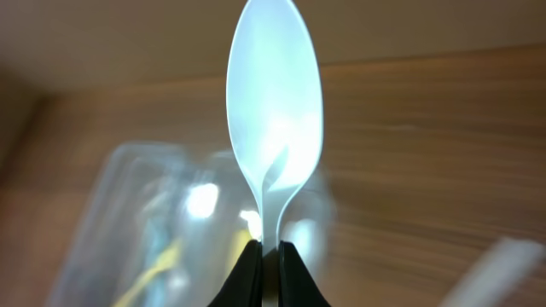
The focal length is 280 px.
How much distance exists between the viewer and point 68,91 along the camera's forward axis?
0.736 meters

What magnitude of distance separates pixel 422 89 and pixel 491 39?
91mm

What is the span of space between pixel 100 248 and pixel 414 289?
0.476 m

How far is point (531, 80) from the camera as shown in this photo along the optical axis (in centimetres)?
30.7

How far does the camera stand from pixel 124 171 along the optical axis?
52.1 cm

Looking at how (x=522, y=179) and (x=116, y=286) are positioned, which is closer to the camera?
(x=522, y=179)

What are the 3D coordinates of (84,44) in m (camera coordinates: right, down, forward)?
(-0.351, -0.203, 0.516)

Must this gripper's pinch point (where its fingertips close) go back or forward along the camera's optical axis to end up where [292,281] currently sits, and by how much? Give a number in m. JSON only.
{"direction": "back", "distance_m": 0.030}

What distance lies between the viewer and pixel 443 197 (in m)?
0.297

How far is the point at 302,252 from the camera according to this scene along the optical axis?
0.333 meters

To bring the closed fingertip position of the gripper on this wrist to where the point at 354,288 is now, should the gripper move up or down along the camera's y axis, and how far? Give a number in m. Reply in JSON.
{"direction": "down", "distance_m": 0.112}

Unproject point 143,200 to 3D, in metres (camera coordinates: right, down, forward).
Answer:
(-0.216, 0.083, 0.471)

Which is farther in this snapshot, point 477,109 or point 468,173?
point 477,109

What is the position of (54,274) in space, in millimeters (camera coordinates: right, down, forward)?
(-385, 217, 487)

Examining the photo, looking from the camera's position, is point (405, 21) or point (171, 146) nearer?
point (405, 21)

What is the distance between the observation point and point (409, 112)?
34.8cm

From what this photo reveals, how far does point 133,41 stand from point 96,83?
0.877 feet

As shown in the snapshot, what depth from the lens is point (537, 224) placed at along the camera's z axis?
25.8 centimetres

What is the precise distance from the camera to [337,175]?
0.353 meters

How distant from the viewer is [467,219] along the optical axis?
11.04 inches

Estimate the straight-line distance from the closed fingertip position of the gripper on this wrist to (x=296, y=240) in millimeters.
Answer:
259

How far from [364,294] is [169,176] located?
34.3 centimetres

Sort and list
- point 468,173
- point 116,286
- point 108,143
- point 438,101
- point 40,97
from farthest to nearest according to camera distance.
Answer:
point 40,97
point 108,143
point 116,286
point 438,101
point 468,173

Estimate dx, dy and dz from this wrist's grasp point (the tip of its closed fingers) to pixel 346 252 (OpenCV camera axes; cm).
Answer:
(8.7, 7.9, 21.9)

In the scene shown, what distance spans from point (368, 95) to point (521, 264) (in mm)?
241

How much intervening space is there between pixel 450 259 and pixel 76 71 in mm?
771

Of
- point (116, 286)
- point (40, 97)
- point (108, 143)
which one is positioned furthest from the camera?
point (40, 97)
